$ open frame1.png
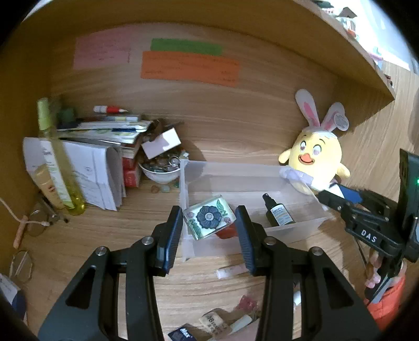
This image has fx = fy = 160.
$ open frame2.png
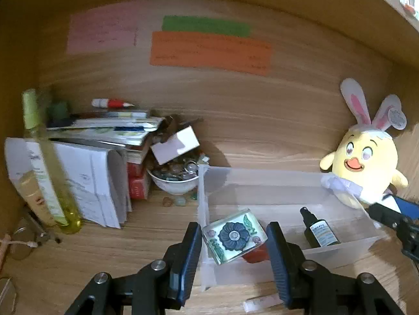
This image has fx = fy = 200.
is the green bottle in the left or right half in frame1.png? right
